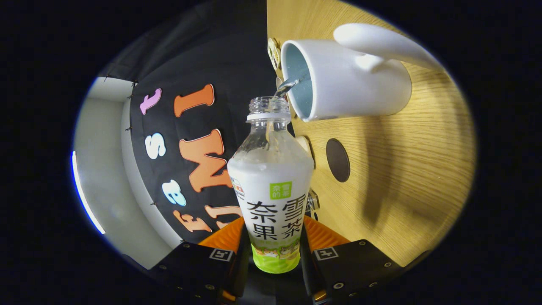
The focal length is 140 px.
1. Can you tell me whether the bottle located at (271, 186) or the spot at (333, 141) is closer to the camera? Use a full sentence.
Between the bottle located at (271, 186) and the spot at (333, 141), the lens is nearest to the bottle located at (271, 186).
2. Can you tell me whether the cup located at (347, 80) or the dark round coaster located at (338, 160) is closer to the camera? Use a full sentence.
Between the cup located at (347, 80) and the dark round coaster located at (338, 160), the lens is nearest to the cup.
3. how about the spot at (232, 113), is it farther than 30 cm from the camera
Yep
